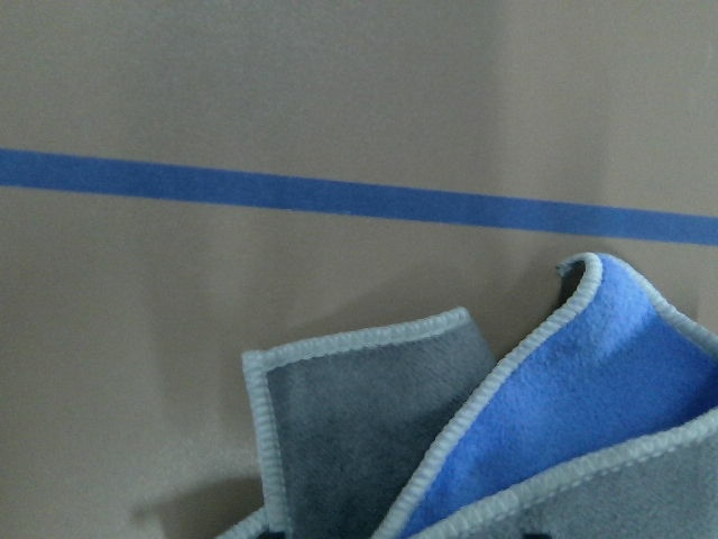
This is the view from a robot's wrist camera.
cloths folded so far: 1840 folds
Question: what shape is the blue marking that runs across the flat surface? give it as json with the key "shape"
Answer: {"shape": "straight stripe"}

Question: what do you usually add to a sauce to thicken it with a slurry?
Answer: cornstarch mixed with cold water

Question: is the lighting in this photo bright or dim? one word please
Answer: dim

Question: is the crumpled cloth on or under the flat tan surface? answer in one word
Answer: on

Question: From the camera, how far is pixel (373, 160)?
Answer: roughly 16.1 cm

Question: Estimate the distance between the camera and the towel at (628, 383).
Answer: roughly 17.3 cm

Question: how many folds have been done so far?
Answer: 1840 folds have been done so far.

Question: How far is pixel (214, 281) from me, looking through this camera?
Answer: roughly 15.7 cm

Question: Depth estimate for pixel (461, 136), please.
Answer: roughly 16.5 cm

